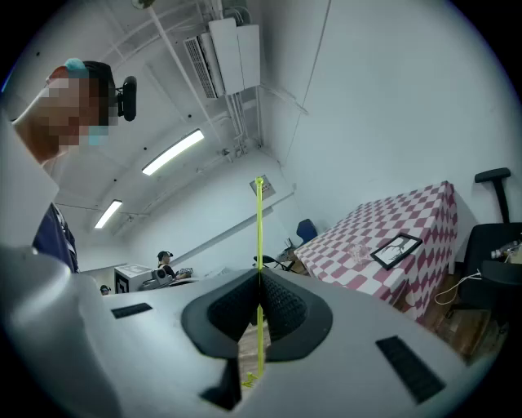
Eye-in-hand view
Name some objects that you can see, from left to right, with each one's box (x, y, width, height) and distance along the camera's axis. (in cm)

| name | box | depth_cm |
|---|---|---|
| fluorescent ceiling light | [142, 130, 62, 46] | 165.2 |
| blue chair | [296, 219, 22, 27] | 238.7 |
| clear plastic object | [347, 243, 25, 22] | 45.2 |

